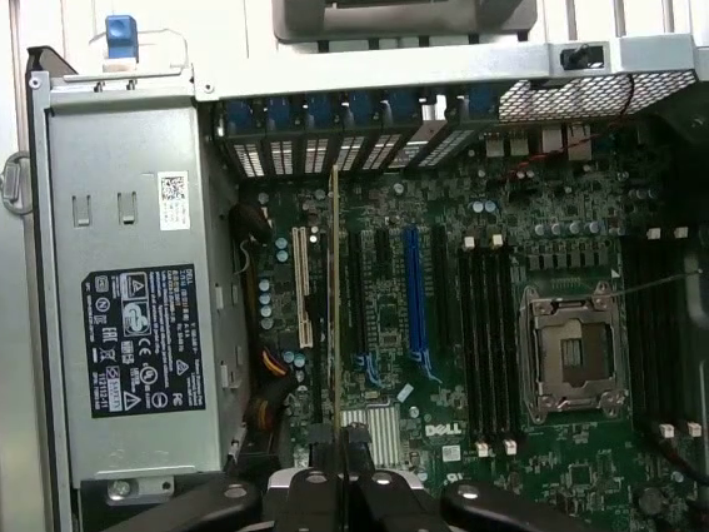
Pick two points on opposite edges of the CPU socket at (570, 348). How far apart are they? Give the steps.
Physical size ~ 8.3 cm
Edges: (566, 297), (576, 410)
Apparent size = sqrt((576 - 566)**2 + (410 - 297)**2) = 113 px
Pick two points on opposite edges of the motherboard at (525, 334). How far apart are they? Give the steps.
Physical size ~ 30.9 cm
Edges: (261, 342), (676, 331)
Apparent size = sqrt((676 - 261)**2 + (342 - 331)**2) = 415 px
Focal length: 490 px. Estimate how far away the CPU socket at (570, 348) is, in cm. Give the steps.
Depth = focal length * physical size / apparent size = 490 * 8.3 / 113 = 36.0 cm
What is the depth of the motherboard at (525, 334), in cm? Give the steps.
Depth = focal length * physical size / apparent size = 490 * 30.9 / 415 = 36.5 cm
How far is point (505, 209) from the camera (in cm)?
36.5
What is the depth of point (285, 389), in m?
0.302
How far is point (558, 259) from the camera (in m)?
0.358
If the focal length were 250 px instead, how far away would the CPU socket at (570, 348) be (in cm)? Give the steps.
Depth = focal length * physical size / apparent size = 250 * 8.3 / 113 = 18.4 cm
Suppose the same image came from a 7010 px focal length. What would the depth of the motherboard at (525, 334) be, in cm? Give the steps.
Depth = focal length * physical size / apparent size = 7010 * 30.9 / 415 = 521.9 cm
